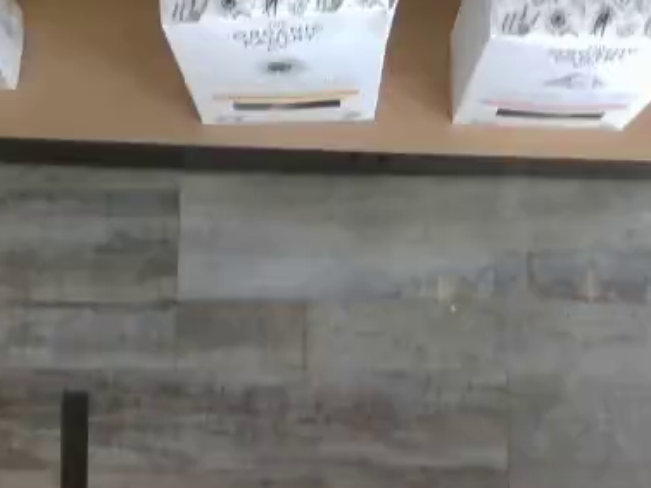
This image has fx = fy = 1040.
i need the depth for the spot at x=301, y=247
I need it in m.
0.785m

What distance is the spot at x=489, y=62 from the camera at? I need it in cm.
59.0cm

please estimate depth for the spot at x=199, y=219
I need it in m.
0.790m

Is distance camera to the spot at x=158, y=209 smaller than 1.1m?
yes

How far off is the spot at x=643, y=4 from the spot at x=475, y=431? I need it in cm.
34.1cm

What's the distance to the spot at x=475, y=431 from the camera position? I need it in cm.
75.7cm

